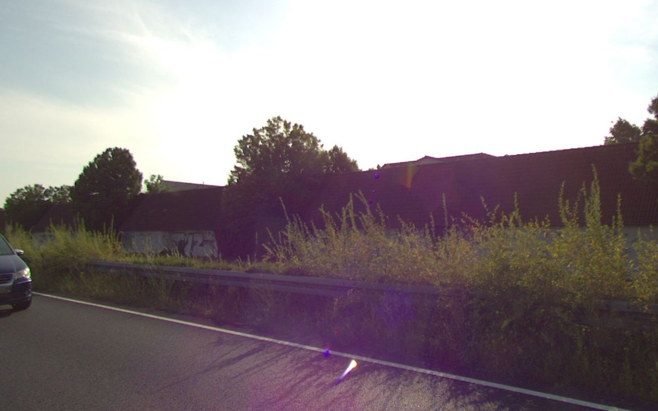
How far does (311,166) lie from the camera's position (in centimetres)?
3809

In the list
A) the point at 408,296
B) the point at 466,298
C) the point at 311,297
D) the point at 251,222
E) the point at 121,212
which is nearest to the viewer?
the point at 466,298

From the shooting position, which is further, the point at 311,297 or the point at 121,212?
the point at 121,212

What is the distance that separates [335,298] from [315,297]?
41 centimetres

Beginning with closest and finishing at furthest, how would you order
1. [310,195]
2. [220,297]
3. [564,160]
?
1. [220,297]
2. [564,160]
3. [310,195]

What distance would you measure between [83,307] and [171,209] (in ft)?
149

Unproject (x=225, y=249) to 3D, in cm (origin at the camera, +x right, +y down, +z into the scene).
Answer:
(-860, 362, 4462)

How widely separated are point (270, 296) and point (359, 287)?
233 cm

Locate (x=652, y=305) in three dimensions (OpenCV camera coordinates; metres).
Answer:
(3.37, 1.02, 5.30)

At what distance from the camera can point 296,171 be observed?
38525 mm

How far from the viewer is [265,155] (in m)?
39.0

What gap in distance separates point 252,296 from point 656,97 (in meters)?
18.7

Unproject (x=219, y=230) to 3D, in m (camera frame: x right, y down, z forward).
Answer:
(-9.23, 2.05, 45.12)

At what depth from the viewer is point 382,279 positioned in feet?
25.8

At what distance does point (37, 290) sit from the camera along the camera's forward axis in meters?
14.0

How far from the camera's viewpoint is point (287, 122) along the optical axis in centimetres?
4111

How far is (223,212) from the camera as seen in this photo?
39.8 m

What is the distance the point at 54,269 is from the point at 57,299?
5011mm

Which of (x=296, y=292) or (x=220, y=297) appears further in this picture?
(x=220, y=297)

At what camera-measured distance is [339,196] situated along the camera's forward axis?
37775 millimetres

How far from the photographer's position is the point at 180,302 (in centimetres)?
1082

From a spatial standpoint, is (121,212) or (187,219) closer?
(187,219)

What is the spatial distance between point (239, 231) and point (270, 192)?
3.67m
